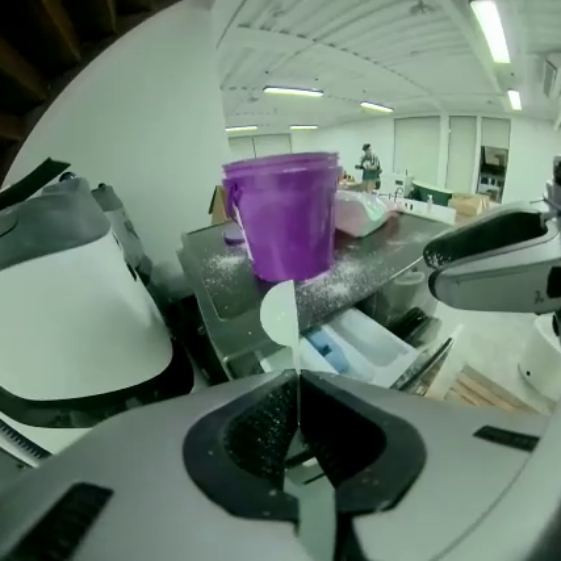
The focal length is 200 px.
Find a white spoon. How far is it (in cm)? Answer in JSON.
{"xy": [279, 315], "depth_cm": 13.4}
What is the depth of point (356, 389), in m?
0.082
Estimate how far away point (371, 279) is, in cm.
27.1
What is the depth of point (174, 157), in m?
1.178
